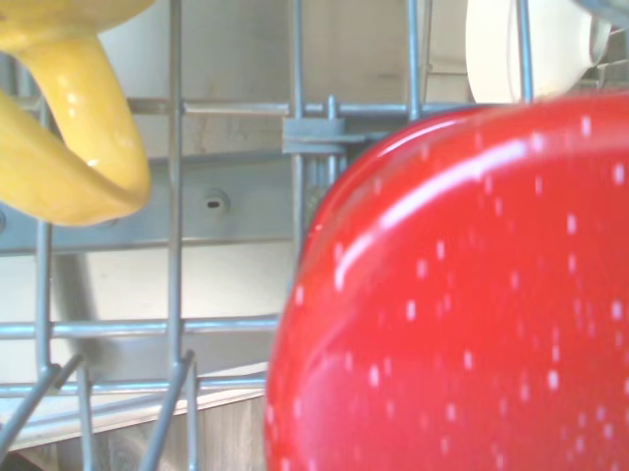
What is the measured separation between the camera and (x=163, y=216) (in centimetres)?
19.1

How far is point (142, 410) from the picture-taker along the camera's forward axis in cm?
43.3

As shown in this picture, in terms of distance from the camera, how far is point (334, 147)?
157mm

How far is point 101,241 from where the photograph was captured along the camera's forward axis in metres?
0.19

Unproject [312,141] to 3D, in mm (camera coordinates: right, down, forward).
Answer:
(-3, -26, 155)

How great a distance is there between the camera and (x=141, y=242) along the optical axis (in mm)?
194

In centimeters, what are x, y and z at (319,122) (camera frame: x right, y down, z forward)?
(-0.1, -3.1, 15.6)

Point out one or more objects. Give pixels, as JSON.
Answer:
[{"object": "yellow mug", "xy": [69, 108]}]

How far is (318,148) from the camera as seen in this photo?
15.6 cm

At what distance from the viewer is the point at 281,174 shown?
0.19 meters

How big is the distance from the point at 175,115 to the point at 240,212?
47 millimetres

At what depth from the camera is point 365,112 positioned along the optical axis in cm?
16.2
